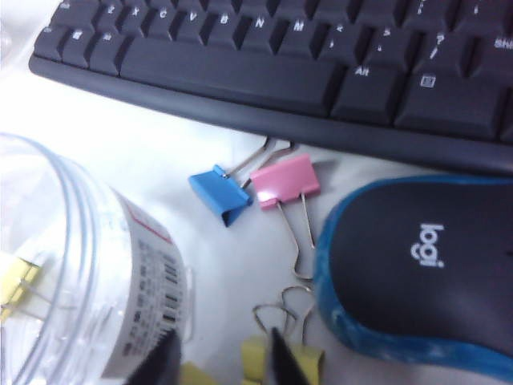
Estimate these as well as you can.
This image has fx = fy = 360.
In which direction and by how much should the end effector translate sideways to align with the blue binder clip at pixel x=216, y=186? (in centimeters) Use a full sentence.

The off-center distance of the blue binder clip at pixel x=216, y=186 from the gripper centerline is 1.1 centimeters to the left.

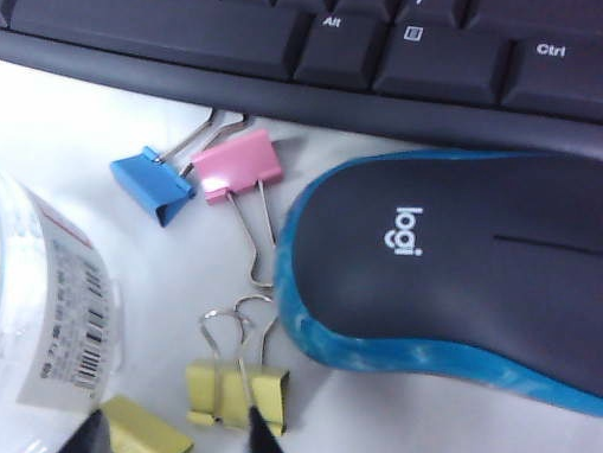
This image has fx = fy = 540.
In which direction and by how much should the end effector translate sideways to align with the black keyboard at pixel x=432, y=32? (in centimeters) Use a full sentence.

The off-center distance of the black keyboard at pixel x=432, y=32 from the gripper centerline is 6.4 centimeters to the right.

